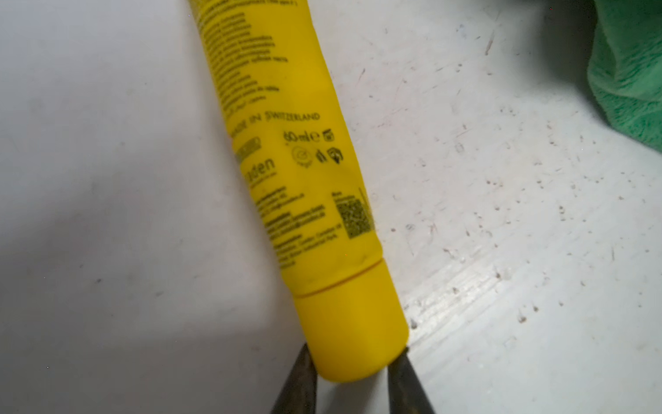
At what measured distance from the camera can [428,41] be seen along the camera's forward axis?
0.360 ft

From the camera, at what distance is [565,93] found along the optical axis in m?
0.114

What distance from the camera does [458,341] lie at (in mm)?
104

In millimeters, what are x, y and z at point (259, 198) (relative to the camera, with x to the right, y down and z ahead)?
(-20, -2, 85)

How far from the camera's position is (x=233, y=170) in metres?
0.101

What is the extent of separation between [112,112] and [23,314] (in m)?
0.061

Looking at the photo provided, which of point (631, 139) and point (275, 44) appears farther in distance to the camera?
point (631, 139)

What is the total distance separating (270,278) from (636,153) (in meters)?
0.155

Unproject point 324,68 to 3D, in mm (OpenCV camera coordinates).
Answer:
(-2, -42, 93)

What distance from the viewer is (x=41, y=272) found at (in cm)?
9.5

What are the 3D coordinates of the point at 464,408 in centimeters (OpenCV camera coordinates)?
(4.6, 6.4, 10.3)

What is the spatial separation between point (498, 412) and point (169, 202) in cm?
13.0

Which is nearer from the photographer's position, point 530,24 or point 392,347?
point 392,347

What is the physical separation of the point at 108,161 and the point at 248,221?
4.7cm

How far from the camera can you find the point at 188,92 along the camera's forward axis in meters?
0.102

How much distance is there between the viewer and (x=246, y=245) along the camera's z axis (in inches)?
3.96

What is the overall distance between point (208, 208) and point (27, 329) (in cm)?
5.9

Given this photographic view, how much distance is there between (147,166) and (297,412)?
82mm

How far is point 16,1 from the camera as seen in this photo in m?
0.099

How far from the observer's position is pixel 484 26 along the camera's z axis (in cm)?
11.2

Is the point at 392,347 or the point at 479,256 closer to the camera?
the point at 392,347
